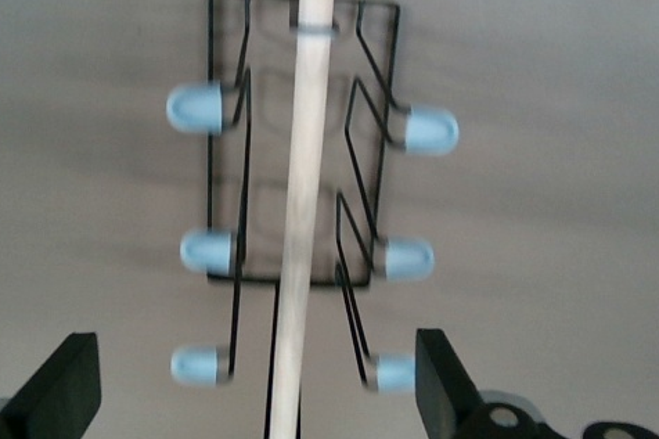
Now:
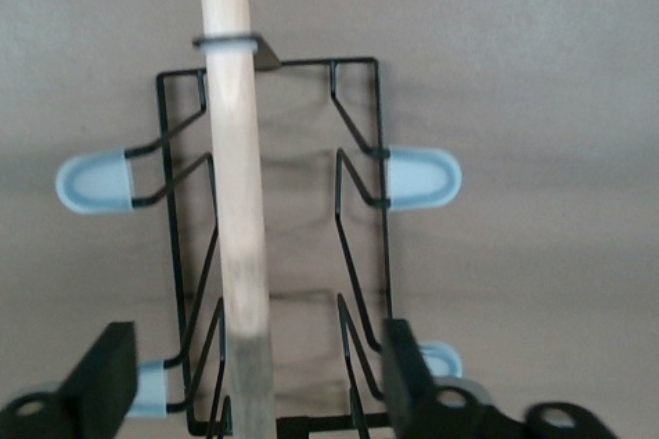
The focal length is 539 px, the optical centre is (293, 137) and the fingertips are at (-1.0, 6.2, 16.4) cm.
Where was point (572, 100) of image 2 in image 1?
[554, 59]
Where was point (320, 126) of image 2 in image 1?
[342, 53]
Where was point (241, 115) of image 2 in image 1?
[318, 87]
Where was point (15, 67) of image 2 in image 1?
out of view
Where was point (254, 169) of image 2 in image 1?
[321, 131]
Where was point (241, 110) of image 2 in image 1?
[319, 78]
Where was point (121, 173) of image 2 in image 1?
[216, 105]
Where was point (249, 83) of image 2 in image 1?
[326, 64]
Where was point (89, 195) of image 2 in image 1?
[191, 118]
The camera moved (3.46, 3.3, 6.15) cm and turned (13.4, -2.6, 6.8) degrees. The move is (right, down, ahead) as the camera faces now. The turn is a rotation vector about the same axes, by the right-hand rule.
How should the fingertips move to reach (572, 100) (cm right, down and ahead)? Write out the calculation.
Same point in image 1: (554, 59)
Lens distortion: small
With the camera's turn undone = (554, 59) rotated by (-13.4, 2.6, -6.8) degrees = (577, 153)
Parallax in y = 153 − 100 = 53 px
Pixels from centre = 153 − 137 = 16 px
Depth = (focal length × move down − pixels from centre × move ahead) / parallax = (539 × 3.3 − 16 × 6.15) / 53 = (1778.7 − 98.4) / 53 = 1680.3 / 53 = 31.7 cm
Right of the camera ≈ 16.6 cm
Down from the camera ≈ -2.2 cm
Offset = (right, down, depth) − fingertips = (16.6, -2.2, 31.7) − (-1.0, 6.2, 16.4) = (17.6, -8.4, 15.3) cm
Between the fingers? no
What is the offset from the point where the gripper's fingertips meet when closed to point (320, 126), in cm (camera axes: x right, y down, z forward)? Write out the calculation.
Same point in image 1: (342, 53)
Lens distortion: small
With the camera's turn undone = (342, 53) rotated by (-13.4, 2.6, -6.8) degrees = (363, 173)
Parallax in y = 173 − 126 = 47 px
Pixels from centre = 173 − 137 = 36 px
Depth = (focal length × move down − pixels from centre × move ahead) / parallax = (539 × 3.3 − 36 × 6.15) / 47 = (1778.7 − 221.4) / 47 = 1557.3 / 47 = 33.1 cm
Right of the camera = (x − centre x) × depth / focal length = (320 − 293) × 33.1 / 539 = 1.7 cm
Down from the camera = (y − centre y) × depth / focal length = (126 − 137) × 33.1 / 539 = -0.7 cm
Offset = (right, down, depth) − fingertips = (1.7, -0.7, 33.1) − (-1.0, 6.2, 16.4) = (2.7, -6.9, 16.7) cm
Between the fingers? no
